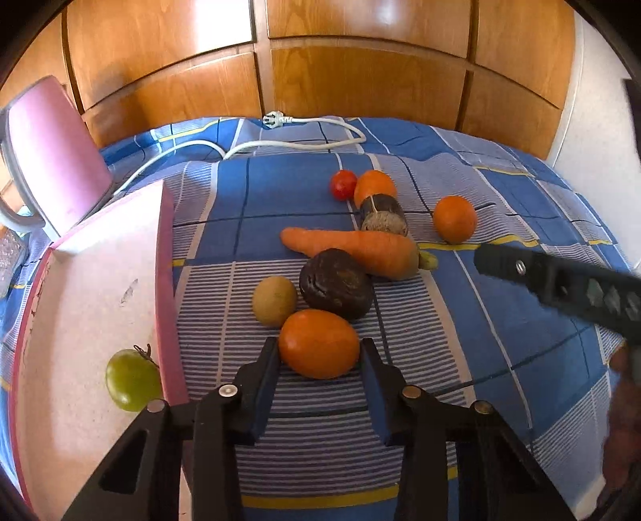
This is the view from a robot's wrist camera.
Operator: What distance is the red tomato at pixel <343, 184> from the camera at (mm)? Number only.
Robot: 203
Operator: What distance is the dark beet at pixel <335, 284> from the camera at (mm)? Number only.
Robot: 124
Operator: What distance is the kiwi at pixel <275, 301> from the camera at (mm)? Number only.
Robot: 126
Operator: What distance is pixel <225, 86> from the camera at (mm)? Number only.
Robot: 291
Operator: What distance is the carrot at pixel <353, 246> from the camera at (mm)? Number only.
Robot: 147
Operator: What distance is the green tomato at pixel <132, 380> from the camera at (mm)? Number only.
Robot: 84
